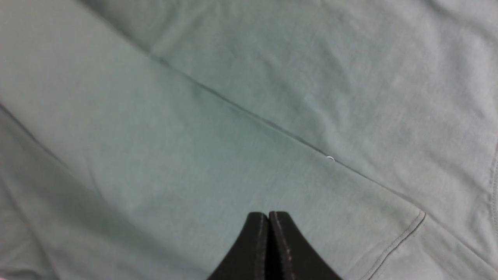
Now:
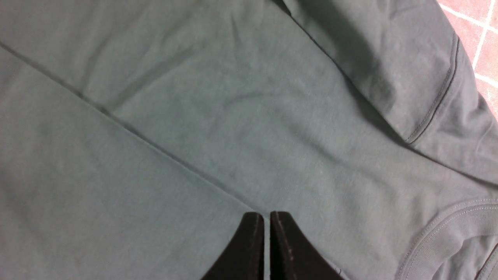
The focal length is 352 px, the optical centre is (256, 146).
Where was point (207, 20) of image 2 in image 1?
out of view
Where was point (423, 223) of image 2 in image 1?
out of view
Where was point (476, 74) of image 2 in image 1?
out of view
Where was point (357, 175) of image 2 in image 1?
[465, 31]
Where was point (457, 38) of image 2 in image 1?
out of view
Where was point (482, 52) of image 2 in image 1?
out of view
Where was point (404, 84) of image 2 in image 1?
out of view
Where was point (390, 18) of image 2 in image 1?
out of view
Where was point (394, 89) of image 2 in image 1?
out of view
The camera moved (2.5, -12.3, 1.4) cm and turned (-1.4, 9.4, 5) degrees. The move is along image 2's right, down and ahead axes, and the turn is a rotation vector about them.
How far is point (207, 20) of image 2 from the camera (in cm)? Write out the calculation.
In image 1: out of view, so can't triangulate
Estimated depth: about 24.3 cm
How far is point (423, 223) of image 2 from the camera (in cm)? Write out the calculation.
In image 1: out of view, so can't triangulate
Estimated depth: about 27.2 cm
